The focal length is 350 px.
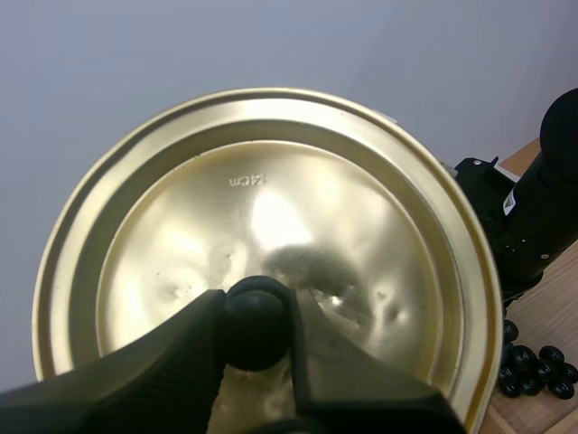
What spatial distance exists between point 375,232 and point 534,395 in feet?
1.18

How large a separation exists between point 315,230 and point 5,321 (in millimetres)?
379

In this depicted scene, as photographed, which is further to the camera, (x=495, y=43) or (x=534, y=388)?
(x=495, y=43)

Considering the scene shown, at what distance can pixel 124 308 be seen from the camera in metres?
0.14

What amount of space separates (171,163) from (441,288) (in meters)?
0.12

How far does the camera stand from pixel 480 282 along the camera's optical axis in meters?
0.13

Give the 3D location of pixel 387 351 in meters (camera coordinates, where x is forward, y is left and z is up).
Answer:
(0.135, -0.036, -0.052)

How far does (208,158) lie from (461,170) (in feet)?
0.91

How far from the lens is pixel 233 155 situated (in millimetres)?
147

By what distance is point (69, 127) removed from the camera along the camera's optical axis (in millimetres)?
283

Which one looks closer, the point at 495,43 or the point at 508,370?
the point at 508,370

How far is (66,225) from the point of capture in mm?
139

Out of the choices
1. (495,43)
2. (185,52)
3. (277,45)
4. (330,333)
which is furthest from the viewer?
(495,43)

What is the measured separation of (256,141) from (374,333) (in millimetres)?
90

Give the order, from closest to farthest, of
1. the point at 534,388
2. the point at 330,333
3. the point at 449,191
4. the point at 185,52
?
1. the point at 330,333
2. the point at 449,191
3. the point at 185,52
4. the point at 534,388

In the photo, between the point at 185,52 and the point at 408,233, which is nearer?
the point at 408,233

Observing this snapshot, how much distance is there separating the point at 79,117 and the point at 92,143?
0.079ft

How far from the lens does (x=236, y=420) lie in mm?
127

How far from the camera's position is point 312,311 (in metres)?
0.10

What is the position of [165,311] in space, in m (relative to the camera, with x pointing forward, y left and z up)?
(0.143, 0.053, -0.039)

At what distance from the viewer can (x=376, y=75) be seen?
39.0 centimetres

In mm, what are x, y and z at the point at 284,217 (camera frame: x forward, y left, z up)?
(144, 4, -1)

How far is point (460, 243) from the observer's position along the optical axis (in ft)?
0.43
